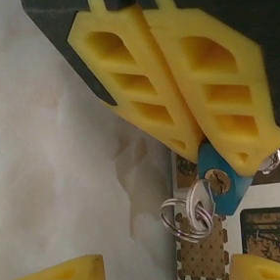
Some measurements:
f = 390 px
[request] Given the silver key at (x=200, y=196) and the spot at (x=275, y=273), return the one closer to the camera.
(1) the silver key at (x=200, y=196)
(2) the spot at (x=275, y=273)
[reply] 2
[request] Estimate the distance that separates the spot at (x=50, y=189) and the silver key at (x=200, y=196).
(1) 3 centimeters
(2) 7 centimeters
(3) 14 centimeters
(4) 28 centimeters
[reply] 2
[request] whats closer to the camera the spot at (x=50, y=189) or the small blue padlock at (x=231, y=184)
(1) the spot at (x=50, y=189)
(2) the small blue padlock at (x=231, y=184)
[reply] 2
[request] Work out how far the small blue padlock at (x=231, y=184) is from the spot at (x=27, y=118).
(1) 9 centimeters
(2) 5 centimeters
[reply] 1
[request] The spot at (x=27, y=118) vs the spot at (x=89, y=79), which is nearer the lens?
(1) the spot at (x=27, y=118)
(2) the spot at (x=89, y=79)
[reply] 2
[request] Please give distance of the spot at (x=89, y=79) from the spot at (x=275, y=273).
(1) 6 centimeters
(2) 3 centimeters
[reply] 1
